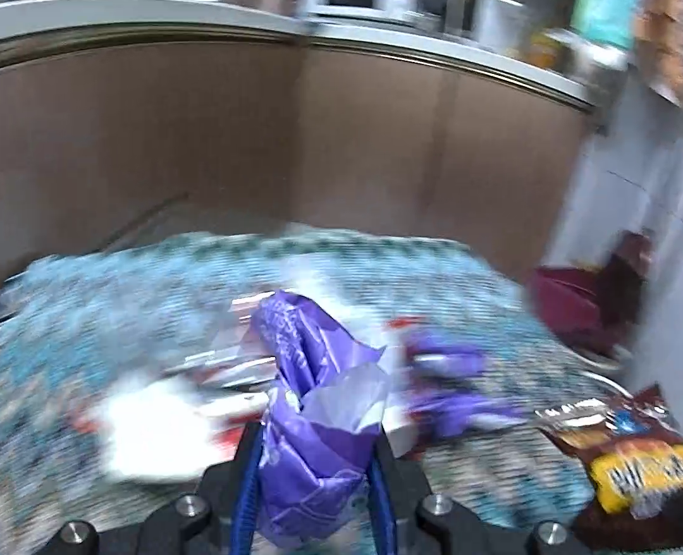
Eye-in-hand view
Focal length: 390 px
Between point (413, 509) and point (360, 286), the lens is nearest to point (413, 509).
Measured from the camera, point (405, 280) is 0.438 meters away.
The distance between the lens and point (429, 195) is 1.218 meters.
